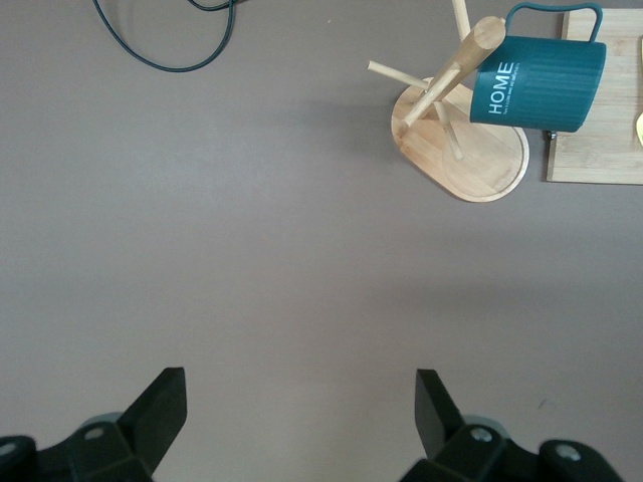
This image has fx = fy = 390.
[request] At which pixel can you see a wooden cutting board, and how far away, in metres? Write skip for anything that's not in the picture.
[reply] (603, 150), 0.563m
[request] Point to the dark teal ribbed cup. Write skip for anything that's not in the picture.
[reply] (544, 84)
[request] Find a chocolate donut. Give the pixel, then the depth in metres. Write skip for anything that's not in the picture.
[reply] skip
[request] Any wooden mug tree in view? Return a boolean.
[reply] true
